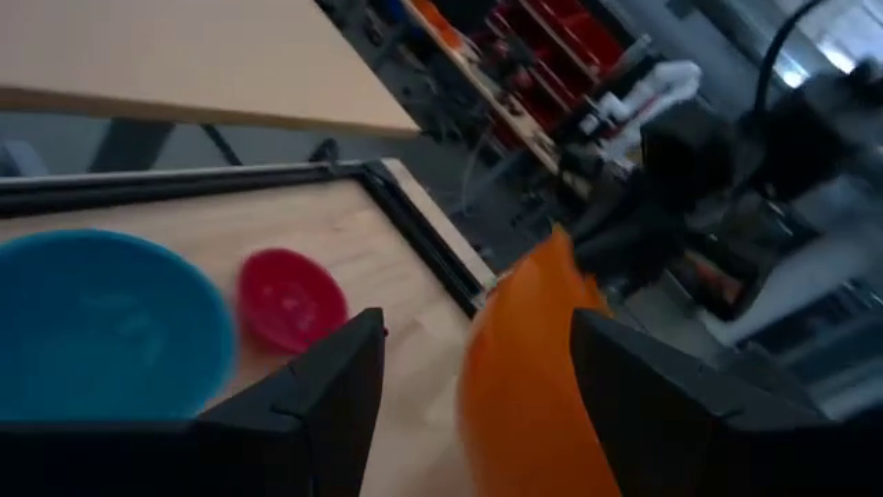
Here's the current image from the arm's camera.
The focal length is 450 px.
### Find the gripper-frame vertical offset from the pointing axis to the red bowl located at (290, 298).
Move 14.3 cm down.

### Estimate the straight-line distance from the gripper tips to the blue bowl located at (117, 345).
33.5 cm in a straight line.

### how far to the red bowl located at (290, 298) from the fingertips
I'd put it at 38.2 cm.

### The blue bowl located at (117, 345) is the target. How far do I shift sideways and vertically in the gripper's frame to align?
Go 25.2 cm left and 12.0 cm down.

